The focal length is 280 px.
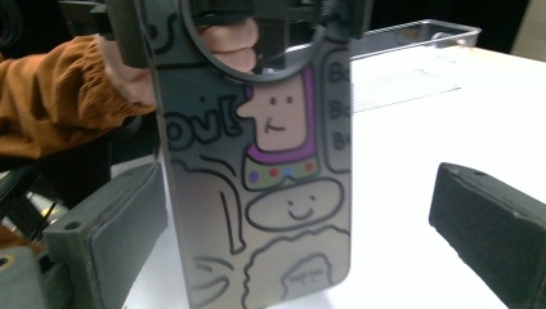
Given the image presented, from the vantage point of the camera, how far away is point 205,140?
0.285 ft

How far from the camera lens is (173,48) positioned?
75mm

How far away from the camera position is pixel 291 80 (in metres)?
0.090

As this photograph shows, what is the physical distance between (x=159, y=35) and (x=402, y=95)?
1.195 feet

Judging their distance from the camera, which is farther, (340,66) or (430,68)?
(430,68)

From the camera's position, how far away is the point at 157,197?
96 mm

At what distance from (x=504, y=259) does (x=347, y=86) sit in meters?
0.070

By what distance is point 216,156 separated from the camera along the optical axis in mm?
90

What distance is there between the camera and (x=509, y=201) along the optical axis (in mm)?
80

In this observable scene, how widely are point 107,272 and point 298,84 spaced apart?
77 mm

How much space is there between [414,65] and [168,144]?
41.5 cm

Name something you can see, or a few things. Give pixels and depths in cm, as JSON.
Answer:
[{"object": "case", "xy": [271, 213], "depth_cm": 9.9}]

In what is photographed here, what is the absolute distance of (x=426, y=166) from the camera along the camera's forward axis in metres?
0.251

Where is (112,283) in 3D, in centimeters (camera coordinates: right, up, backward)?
(-4.4, -3.5, -7.6)

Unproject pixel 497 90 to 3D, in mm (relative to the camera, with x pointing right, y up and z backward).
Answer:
(282, 80, -348)

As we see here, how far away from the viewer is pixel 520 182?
0.218m

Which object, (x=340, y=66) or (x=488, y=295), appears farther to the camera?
(x=488, y=295)

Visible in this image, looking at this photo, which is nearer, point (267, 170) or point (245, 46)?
point (267, 170)
